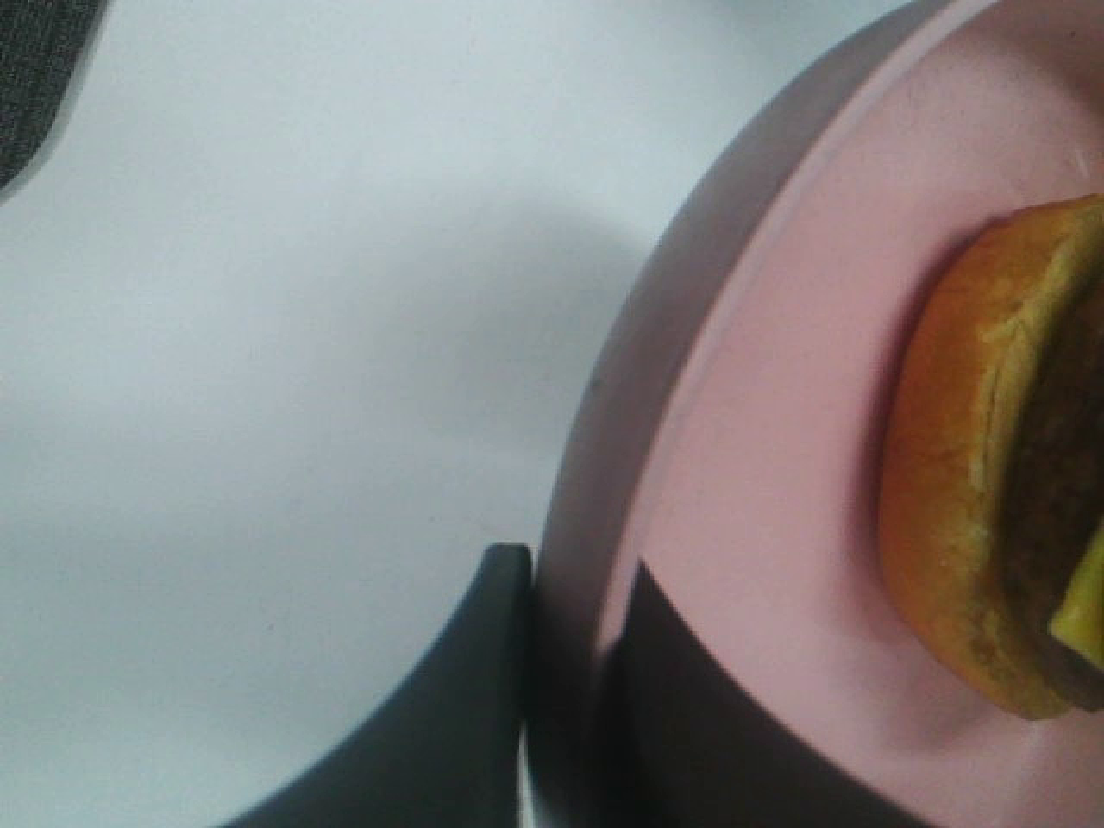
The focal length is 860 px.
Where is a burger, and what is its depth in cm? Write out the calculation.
Location: (984, 502)
Endpoints: (991, 226), (991, 699)
Apparent span = 699 - 226 = 473 px
True span: about 8.4 cm
Depth = focal length * true span / apparent span = 860 * 8.4 / 473 = 15.3 cm
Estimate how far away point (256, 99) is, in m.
0.232
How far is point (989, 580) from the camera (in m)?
0.147
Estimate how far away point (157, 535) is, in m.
0.243
